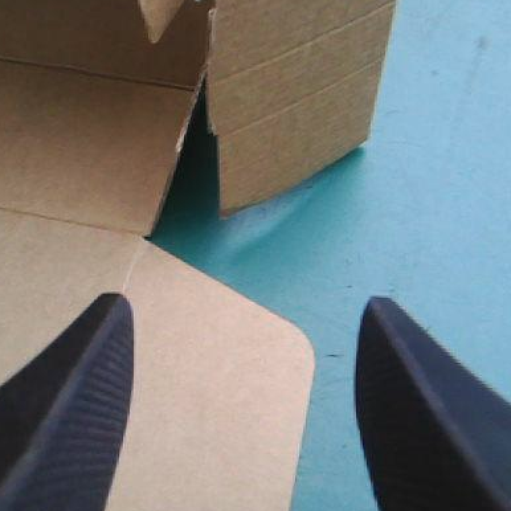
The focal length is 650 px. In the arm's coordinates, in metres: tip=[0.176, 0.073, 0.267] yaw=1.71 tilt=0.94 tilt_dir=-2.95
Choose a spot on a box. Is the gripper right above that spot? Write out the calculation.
Box: pixel (19, 37)
Where the gripper would land: (263, 483)
Error right in the picture ≈ -0.139 m
Error up in the picture ≈ 0.228 m
Picture right, in the arm's axes = (cos(yaw), sin(yaw)) = (cos(1.71), sin(1.71)) = (-0.139, 0.990)
Picture up, in the arm's axes = (-sin(yaw), cos(yaw)) = (-0.990, -0.139)
Move = error right × picture right + error up × picture up = -0.139 × (-0.139, 0.990) + 0.228 × (-0.990, -0.139) = (-0.206, -0.169) m
New position = tip + move = (0.176, 0.073) + (-0.206, -0.169) = (-0.030, -0.096) m
Distance to move = √((-0.206)² + (-0.169)²) = 0.266 m
Lined up (within 0.02 m)? 0.266 ≥ 0.02, so no
